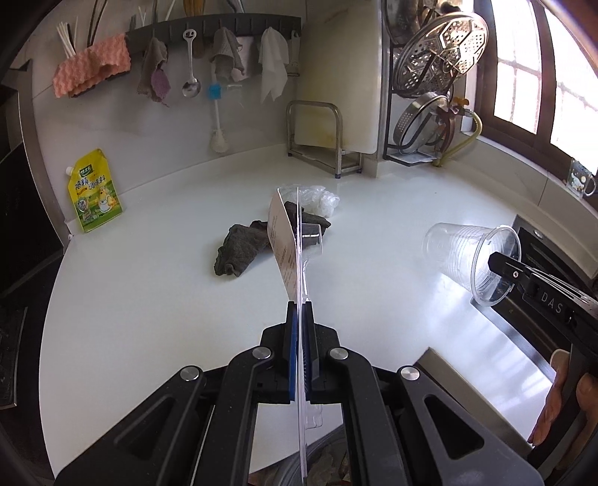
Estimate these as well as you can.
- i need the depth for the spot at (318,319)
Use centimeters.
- about 22.6 centimeters
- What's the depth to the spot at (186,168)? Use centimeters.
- about 50.2 centimeters
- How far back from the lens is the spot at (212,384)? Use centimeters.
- about 6.6 centimeters
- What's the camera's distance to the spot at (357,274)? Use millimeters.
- about 272 millimeters
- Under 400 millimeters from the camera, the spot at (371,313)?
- yes
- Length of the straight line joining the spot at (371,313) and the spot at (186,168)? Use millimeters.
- about 529 millimeters
